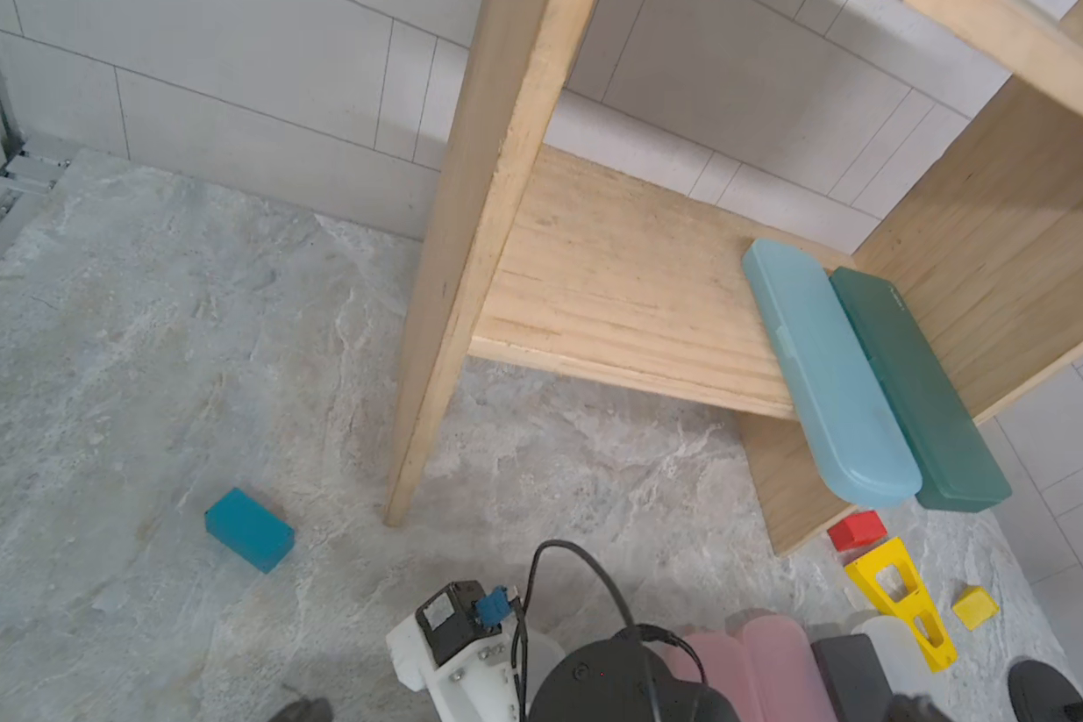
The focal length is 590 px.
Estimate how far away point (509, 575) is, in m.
0.459
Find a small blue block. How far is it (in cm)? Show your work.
Position in the image: (259, 537)
Edge pixels: (215, 504), (285, 556)
Size in the image = sqrt((285 - 215)^2 + (556 - 504)^2) = 87 px
True size: about 5.4 cm
Depth = focal length * true size / size in the image = 590 * 5.4 / 87 = 36.6 cm
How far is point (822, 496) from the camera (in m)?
0.545
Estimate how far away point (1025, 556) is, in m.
0.807
